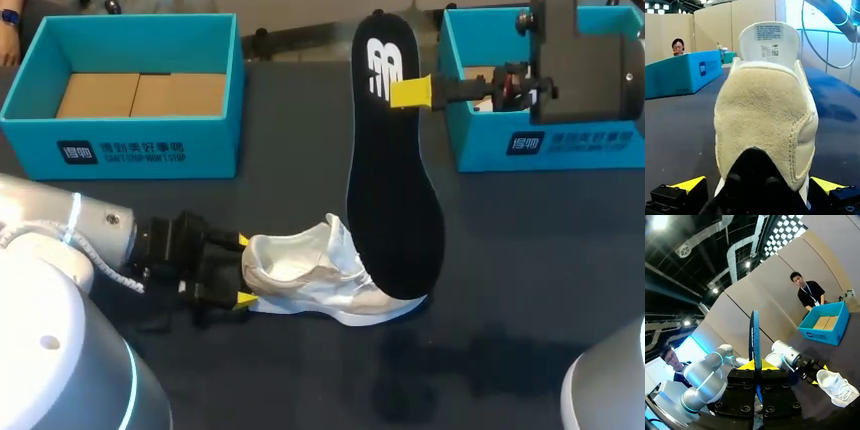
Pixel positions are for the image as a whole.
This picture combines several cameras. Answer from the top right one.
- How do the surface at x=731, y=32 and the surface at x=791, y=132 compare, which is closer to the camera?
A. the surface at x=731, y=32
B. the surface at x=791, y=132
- B. the surface at x=791, y=132
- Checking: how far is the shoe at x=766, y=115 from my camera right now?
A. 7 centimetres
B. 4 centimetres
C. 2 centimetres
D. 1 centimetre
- A. 7 centimetres
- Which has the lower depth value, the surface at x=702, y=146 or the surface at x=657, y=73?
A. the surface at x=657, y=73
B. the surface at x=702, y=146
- B. the surface at x=702, y=146
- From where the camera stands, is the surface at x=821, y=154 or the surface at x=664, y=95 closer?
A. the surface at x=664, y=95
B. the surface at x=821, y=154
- B. the surface at x=821, y=154
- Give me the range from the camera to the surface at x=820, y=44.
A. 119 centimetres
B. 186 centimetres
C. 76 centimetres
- B. 186 centimetres
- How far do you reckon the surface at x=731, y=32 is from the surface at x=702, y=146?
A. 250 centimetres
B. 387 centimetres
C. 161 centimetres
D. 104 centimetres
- A. 250 centimetres
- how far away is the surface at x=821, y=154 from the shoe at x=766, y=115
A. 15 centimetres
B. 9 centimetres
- A. 15 centimetres
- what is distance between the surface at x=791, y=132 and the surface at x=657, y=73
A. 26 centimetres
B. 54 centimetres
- B. 54 centimetres
